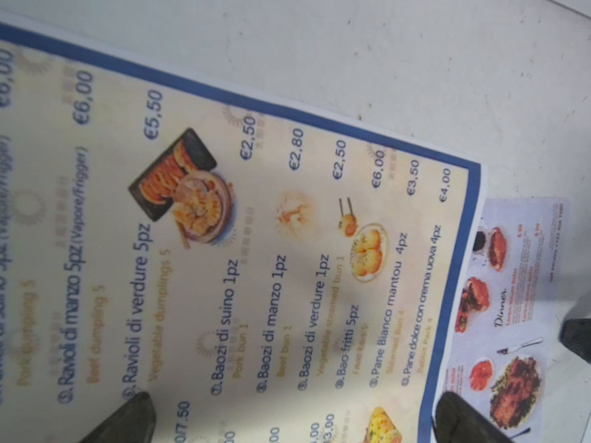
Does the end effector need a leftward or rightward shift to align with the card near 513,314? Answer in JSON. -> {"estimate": "right"}
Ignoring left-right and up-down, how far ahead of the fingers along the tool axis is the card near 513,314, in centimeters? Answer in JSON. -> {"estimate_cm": 5.7}
